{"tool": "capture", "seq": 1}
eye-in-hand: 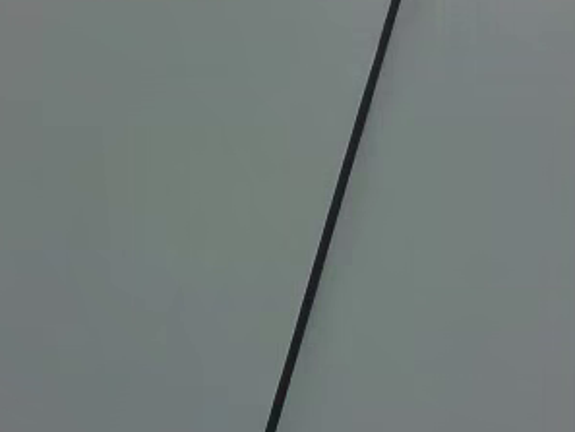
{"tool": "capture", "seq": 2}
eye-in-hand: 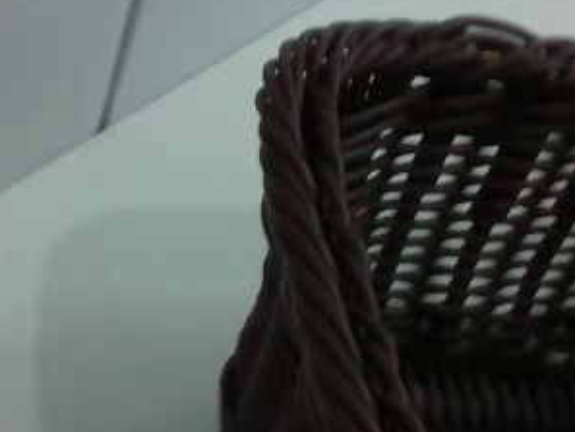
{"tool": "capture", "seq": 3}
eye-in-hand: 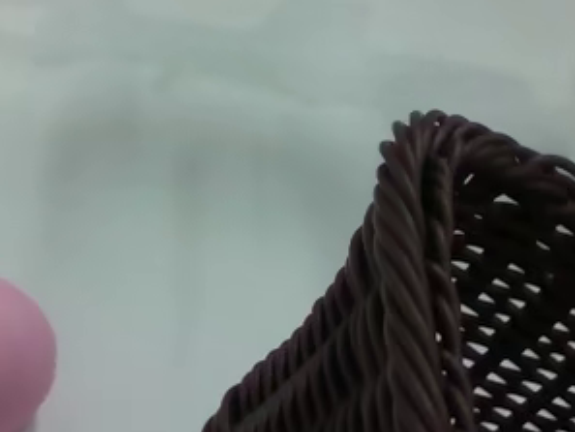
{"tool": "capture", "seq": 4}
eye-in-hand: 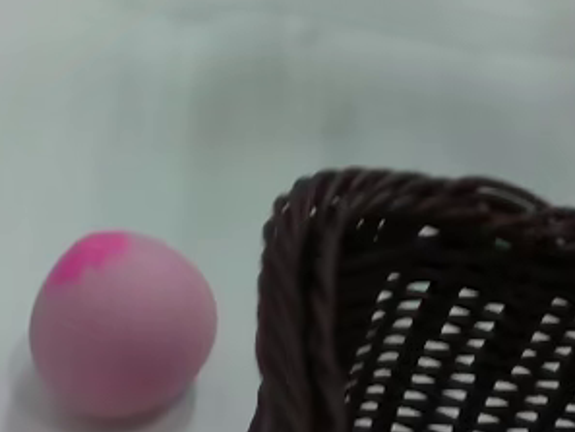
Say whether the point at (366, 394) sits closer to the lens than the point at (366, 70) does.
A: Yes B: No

A

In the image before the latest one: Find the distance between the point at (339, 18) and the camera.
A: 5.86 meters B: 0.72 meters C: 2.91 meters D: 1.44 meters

B

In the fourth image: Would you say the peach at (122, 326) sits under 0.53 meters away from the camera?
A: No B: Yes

B

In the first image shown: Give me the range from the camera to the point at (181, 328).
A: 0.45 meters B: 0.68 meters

A

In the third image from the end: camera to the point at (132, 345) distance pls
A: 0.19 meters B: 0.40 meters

B

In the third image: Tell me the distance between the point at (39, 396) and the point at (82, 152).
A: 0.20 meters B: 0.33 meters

A

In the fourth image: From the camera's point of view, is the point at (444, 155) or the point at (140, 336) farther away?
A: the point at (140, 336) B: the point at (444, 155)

B

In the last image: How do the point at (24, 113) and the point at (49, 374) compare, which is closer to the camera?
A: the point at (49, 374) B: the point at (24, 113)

A

